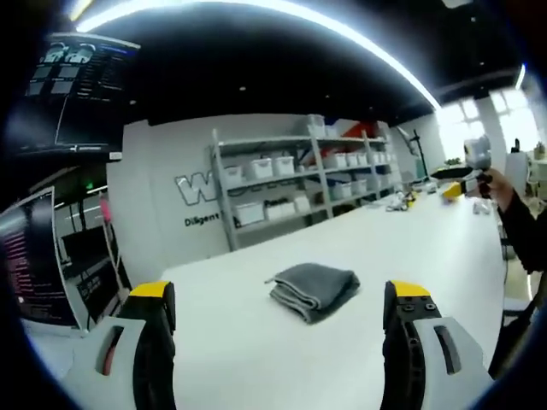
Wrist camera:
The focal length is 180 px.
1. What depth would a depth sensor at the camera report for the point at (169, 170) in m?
2.48
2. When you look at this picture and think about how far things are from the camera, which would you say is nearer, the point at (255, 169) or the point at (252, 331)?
point at (252, 331)
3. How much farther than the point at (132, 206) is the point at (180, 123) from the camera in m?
0.38
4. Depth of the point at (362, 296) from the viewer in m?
0.36
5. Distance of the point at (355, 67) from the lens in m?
2.42
